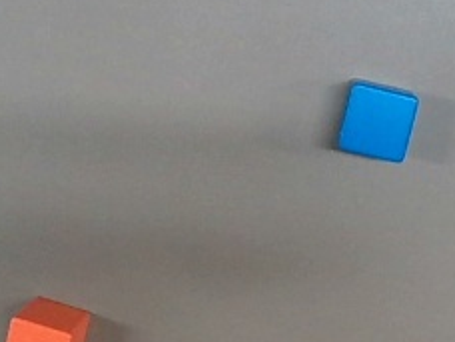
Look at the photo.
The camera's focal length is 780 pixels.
Moving the blue block at (378, 123) which way, right or left, would make it more off-centre in the picture?

right

If this photo were printed on thin paper and viewed from the back against a light, which side would the blue block at (378, 123) be on, right or left?

left

If the red block at (50, 331) is the target, which direction of camera turn would correct the aim, left or right?

left

